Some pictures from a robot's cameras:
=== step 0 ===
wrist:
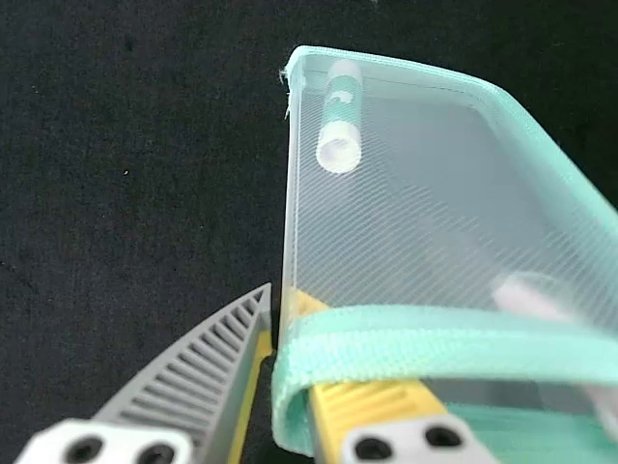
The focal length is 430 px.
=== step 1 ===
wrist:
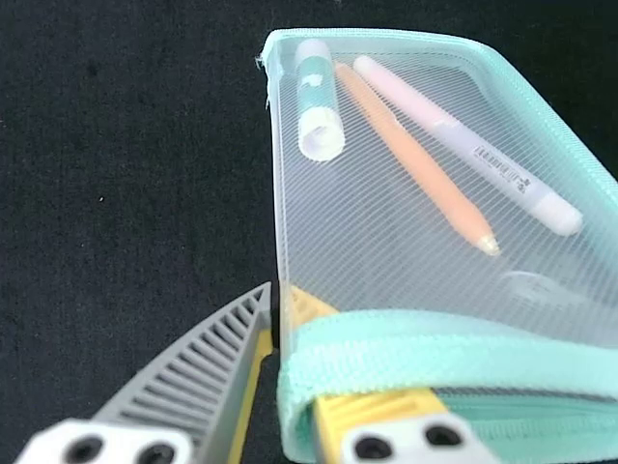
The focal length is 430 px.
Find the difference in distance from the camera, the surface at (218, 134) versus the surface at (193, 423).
about 7.1 in
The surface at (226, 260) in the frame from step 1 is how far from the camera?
about 10.7 in
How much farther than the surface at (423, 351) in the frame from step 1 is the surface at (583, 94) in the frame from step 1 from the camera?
about 6.5 in
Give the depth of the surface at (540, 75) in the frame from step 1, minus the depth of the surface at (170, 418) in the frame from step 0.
6.9 in
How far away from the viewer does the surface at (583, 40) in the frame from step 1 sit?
about 10.1 in
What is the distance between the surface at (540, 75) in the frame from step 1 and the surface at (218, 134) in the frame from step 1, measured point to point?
about 7.7 in
